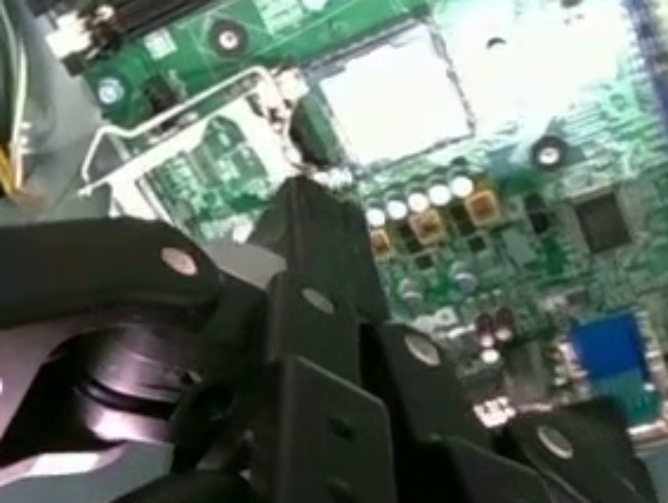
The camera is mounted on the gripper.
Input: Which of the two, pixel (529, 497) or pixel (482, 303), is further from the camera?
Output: Pixel (482, 303).
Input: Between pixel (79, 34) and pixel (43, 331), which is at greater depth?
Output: Pixel (79, 34).
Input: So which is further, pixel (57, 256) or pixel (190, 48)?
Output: Pixel (190, 48).
